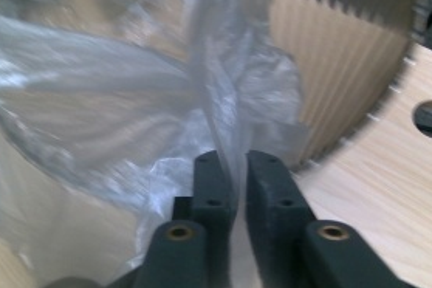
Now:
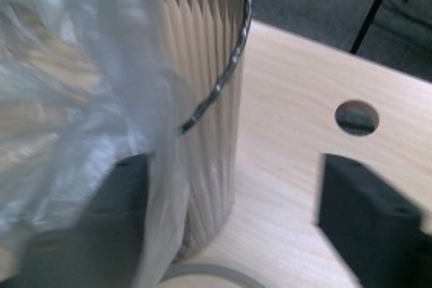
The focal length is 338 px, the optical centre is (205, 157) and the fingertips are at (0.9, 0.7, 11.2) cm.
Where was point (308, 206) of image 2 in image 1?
[374, 203]
